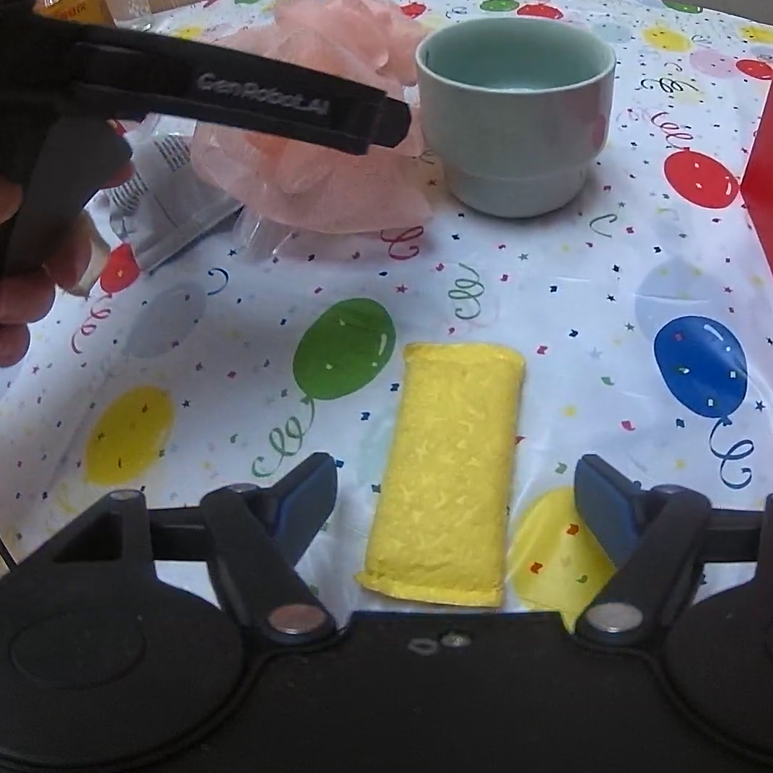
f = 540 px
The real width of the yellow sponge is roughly 3.8 cm.
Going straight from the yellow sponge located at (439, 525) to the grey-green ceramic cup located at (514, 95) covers 15.1 cm.
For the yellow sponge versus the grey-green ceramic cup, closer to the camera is the yellow sponge.
